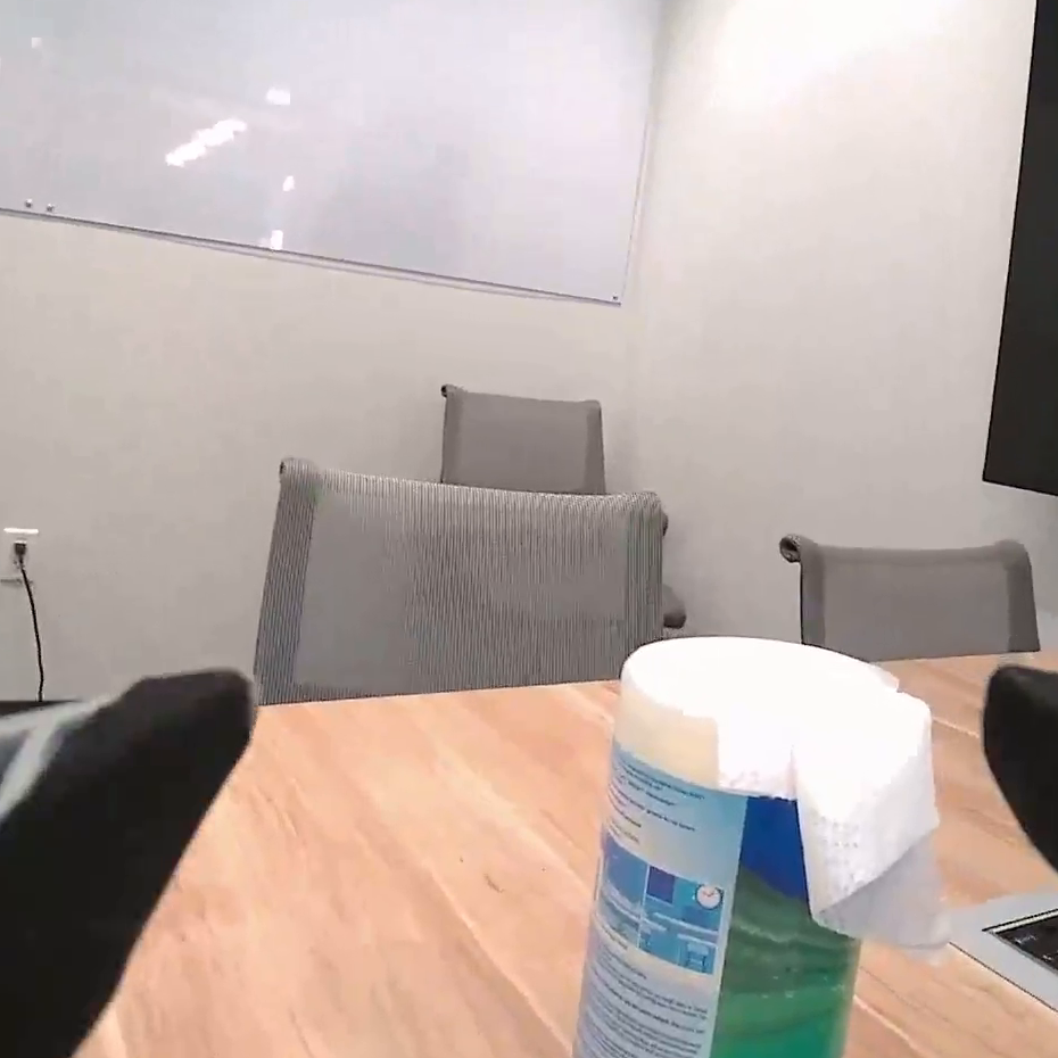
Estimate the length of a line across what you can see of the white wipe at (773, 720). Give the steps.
Actual size ≈ 12.9 cm
Edges: (686, 638), (936, 873)
Apparent size = √((936 - 686)² + (873 - 638)²) = 343 px
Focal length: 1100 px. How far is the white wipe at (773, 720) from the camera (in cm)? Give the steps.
Distance = focal length · actual size / apparent size = 1100 · 12.9 / 343 = 41.4 cm
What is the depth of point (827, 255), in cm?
234.7
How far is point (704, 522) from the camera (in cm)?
264.6
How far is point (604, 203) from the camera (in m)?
3.012
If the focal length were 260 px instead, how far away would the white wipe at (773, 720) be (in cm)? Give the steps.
Distance = focal length · actual size / apparent size = 260 · 12.9 / 343 = 9.8 cm
